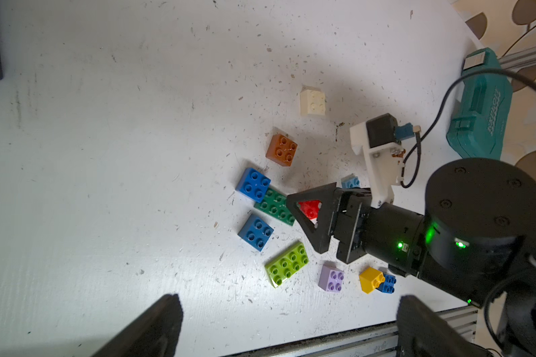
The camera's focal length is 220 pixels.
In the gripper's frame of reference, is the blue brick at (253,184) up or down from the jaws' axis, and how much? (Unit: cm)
Down: 4.5 cm
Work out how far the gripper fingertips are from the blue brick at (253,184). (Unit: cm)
About 19.8 cm
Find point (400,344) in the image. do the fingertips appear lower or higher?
Higher
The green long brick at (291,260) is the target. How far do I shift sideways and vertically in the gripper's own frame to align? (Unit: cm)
Right: 0.3 cm, down: 15.2 cm
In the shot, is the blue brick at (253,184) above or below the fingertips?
Above
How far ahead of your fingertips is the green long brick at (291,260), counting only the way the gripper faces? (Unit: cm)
About 17.5 cm
